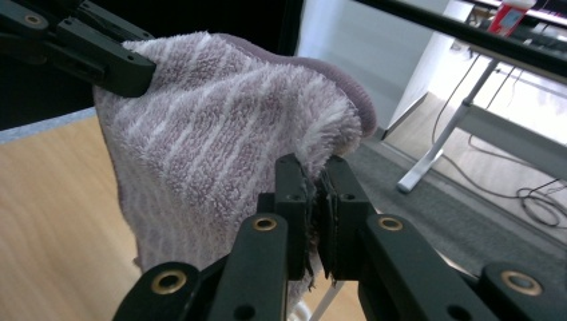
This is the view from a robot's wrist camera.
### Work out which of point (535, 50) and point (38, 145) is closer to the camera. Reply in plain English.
Point (38, 145) is nearer the lens.

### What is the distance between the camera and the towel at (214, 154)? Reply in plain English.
Maybe 129 millimeters.

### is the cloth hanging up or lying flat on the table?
hanging up

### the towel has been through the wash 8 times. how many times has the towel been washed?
8 times

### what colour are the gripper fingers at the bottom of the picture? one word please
black

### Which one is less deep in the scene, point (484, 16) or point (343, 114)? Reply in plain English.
Looks like point (343, 114).

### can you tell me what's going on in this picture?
black robot grippers are holding up a striped fuzzy towel near a wooden surface, with a table leg and some cables on the floor behind.

